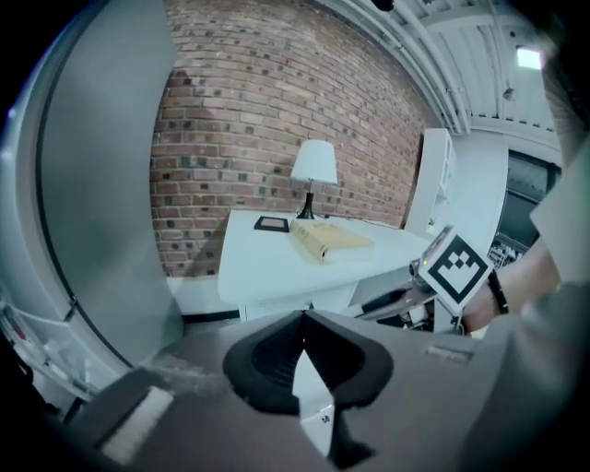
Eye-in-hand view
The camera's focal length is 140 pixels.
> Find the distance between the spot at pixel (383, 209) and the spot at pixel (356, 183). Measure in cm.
46.7cm
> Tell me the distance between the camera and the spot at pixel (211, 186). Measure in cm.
56.6cm
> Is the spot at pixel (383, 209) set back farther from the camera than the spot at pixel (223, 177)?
yep
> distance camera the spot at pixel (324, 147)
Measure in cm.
51.3cm
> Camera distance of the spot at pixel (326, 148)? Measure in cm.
51.7cm
